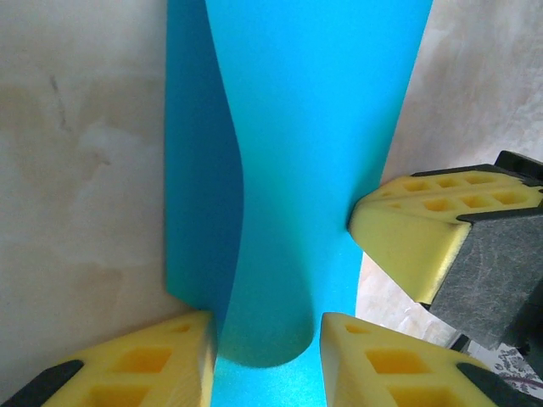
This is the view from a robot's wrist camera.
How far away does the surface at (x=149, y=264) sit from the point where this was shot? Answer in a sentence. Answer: The depth of the surface at (x=149, y=264) is 79 millimetres.
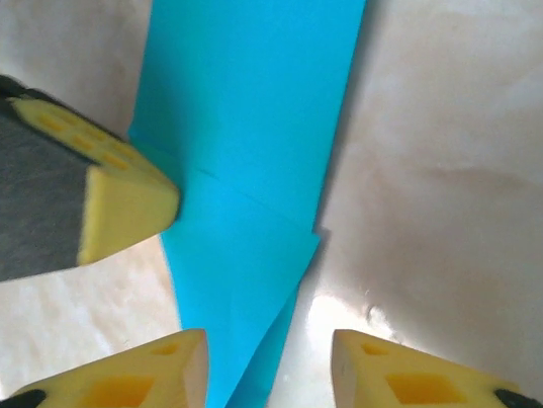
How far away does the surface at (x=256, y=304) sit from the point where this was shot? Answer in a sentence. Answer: The depth of the surface at (x=256, y=304) is 137 millimetres.
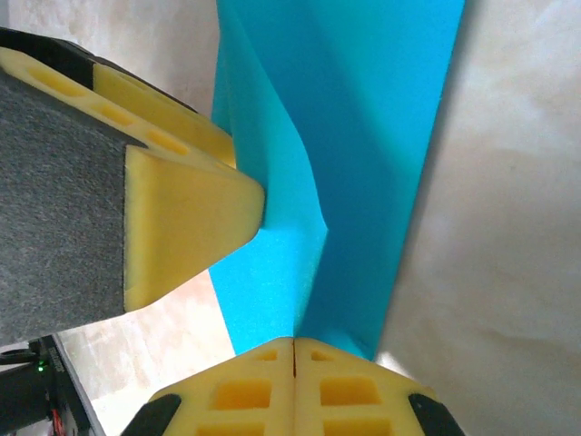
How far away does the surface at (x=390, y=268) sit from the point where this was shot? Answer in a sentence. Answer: The depth of the surface at (x=390, y=268) is 92 millimetres.
